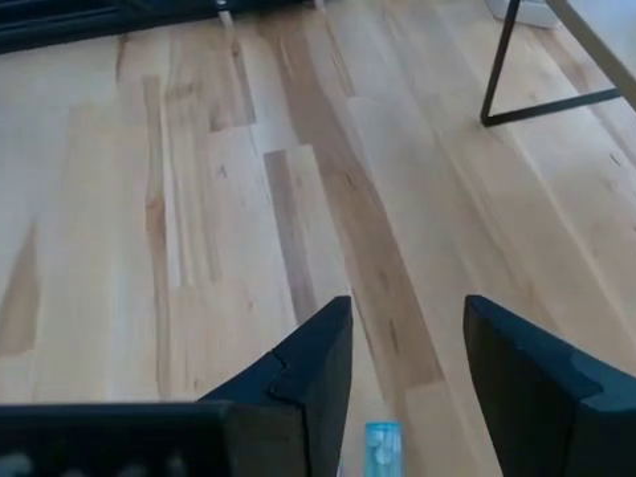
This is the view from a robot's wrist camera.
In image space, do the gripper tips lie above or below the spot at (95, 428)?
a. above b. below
a
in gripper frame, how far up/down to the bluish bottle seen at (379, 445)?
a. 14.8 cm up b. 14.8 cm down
b
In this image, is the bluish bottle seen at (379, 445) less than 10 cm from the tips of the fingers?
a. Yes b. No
b
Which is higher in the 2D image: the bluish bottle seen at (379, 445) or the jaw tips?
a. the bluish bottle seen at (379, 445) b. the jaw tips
b
